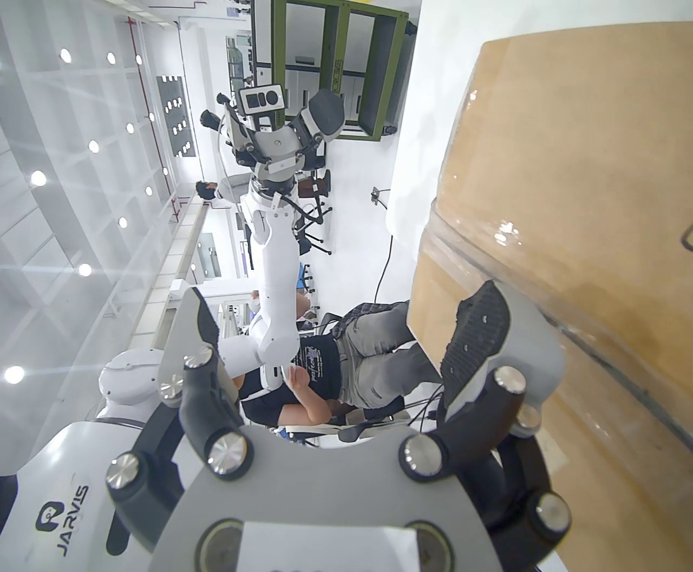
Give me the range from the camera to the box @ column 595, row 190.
93 millimeters
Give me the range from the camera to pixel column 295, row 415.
938 millimeters
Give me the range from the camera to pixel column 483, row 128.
141 millimeters
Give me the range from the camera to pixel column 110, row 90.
4587 millimeters
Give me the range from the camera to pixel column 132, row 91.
5076 millimeters
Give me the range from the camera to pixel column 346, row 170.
2652 millimeters
